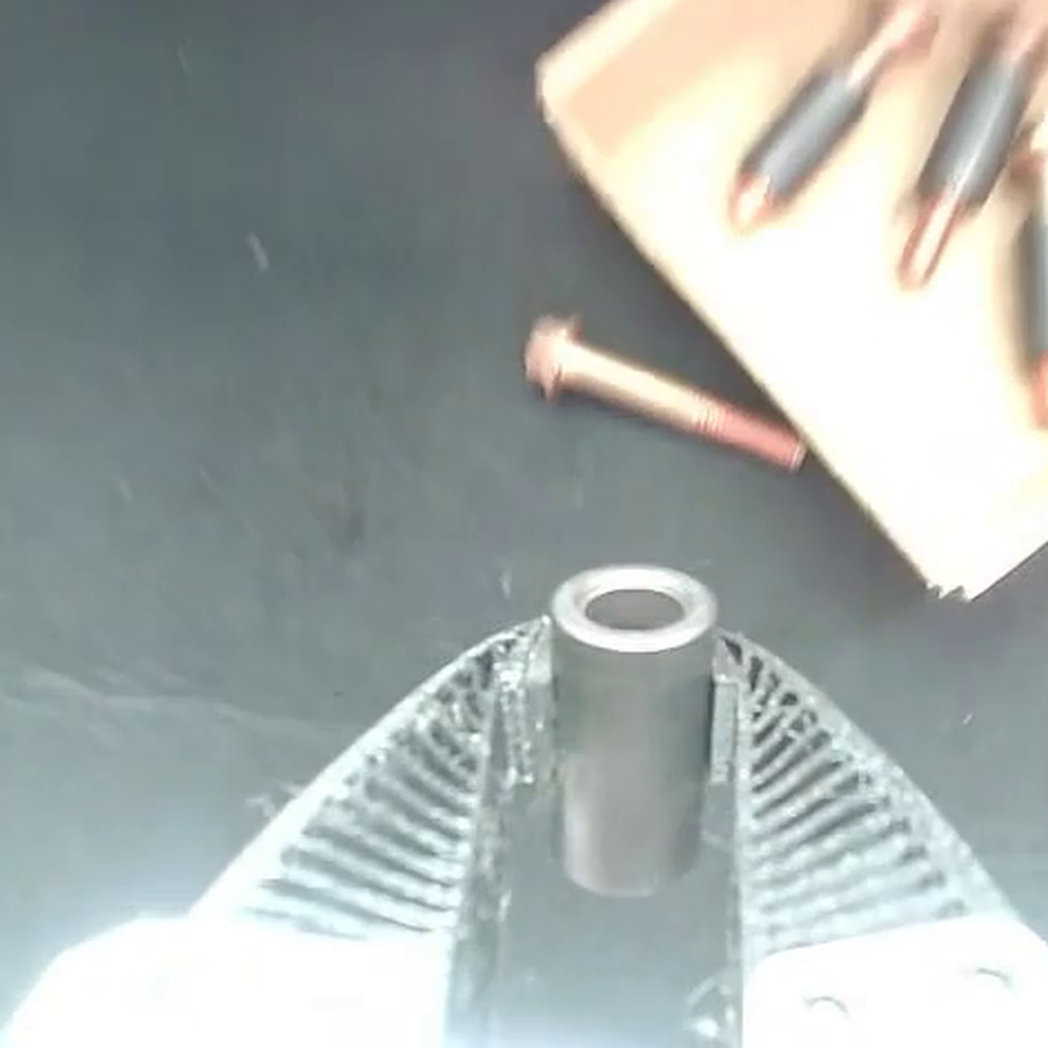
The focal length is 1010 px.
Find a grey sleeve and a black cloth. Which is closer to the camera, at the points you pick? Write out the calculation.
Grey sleeve: pixel (628, 759), depth ~ 12.2 cm
Black cloth: pixel (210, 312), depth ~ 28.1 cm
Comparison: 12.2 < 28.1
Answer: grey sleeve
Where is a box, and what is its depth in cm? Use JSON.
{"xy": [877, 359], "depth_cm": 25.6}
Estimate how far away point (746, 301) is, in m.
0.26
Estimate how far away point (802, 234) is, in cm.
26.0
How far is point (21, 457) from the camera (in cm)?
28.6
